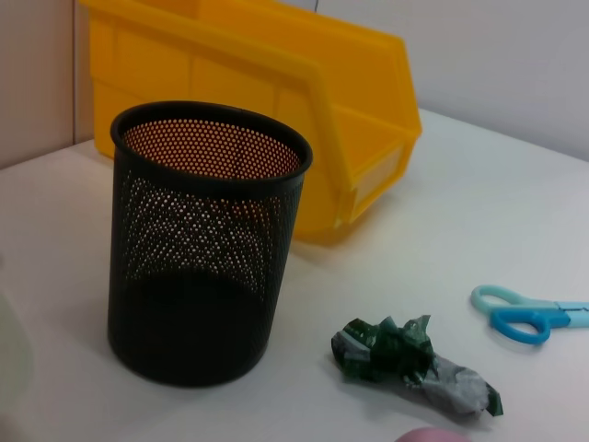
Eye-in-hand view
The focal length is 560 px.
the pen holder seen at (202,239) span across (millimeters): 75
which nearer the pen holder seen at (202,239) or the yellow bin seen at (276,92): pen holder
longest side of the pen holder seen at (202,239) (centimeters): 13.0
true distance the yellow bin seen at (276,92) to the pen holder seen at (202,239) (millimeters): 138
